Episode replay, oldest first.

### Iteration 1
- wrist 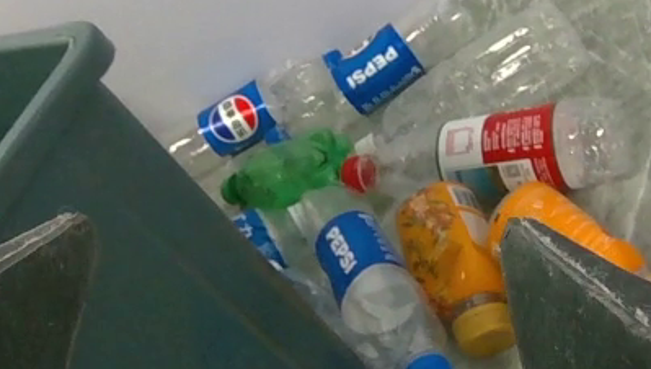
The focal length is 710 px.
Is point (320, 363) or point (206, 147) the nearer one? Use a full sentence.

Comparing point (320, 363) and point (206, 147), the smaller distance from the camera belongs to point (320, 363).


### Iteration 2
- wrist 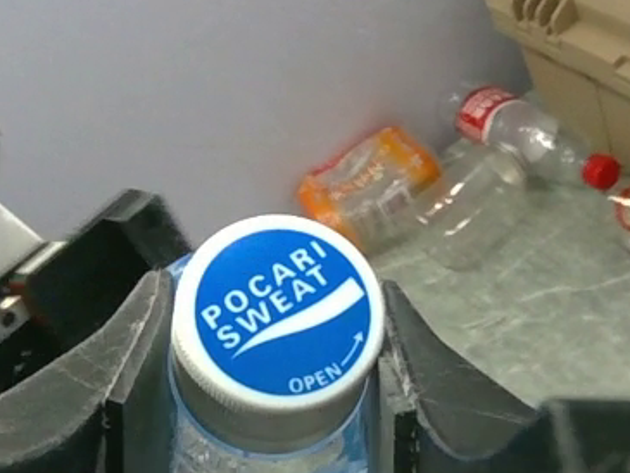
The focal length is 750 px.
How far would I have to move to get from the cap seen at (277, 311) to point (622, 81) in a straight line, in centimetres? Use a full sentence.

In the real scene, the cap seen at (277, 311) and point (622, 81) are separated by 52.8 centimetres, point to point.

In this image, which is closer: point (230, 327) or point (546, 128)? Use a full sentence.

Of point (230, 327) and point (546, 128), the lower depth value goes to point (230, 327).

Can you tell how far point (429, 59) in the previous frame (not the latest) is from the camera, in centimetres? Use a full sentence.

Looking through the camera, point (429, 59) in the previous frame (not the latest) is about 66.8 centimetres away.

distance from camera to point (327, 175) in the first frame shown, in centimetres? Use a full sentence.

Point (327, 175) in the first frame shown is at a depth of 60.8 centimetres.

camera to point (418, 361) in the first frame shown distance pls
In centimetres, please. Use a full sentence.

From where the picture was taken, point (418, 361) in the first frame shown is about 42.4 centimetres away.

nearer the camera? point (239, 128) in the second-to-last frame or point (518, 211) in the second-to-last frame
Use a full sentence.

For point (239, 128) in the second-to-last frame versus point (518, 211) in the second-to-last frame, closer to the camera is point (518, 211) in the second-to-last frame.

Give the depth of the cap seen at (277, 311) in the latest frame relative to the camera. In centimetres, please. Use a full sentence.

The cap seen at (277, 311) in the latest frame is at a depth of 11.5 centimetres.

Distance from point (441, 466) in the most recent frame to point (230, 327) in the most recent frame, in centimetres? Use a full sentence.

distance from point (230, 327) in the most recent frame to point (441, 466) in the most recent frame is roughly 5.4 centimetres

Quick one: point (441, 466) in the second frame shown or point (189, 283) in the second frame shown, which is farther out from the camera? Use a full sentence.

Of point (189, 283) in the second frame shown and point (441, 466) in the second frame shown, the one farther from the camera is point (189, 283) in the second frame shown.

